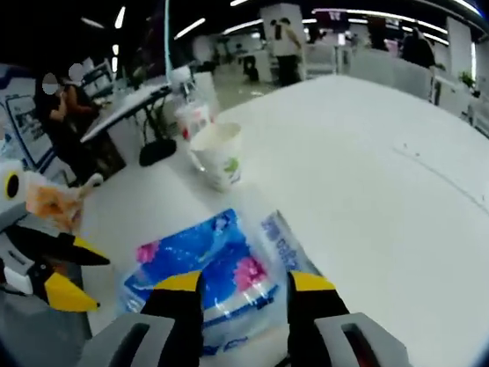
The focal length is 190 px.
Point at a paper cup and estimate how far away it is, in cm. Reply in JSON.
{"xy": [225, 155], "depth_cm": 22.2}
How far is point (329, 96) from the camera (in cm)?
48.8
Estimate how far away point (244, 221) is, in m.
0.218
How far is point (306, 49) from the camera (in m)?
1.958
